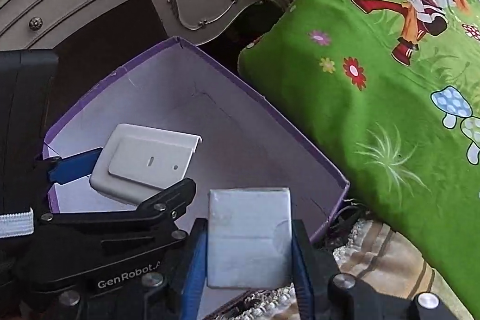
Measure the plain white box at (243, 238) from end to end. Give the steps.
True size ≈ 3.3 cm
Edge pixels: (208, 238), (291, 238)
Size in the image = 291 − 208 = 83 px
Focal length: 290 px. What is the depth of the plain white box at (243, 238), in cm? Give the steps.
Distance = focal length × true size / size in the image = 290 × 3.3 / 83 = 11.5 cm
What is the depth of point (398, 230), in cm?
20.1
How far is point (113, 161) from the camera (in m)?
0.20
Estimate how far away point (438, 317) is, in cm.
5.4
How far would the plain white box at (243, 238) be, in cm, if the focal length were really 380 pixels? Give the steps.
Distance = focal length × true size / size in the image = 380 × 3.3 / 83 = 15.1 cm
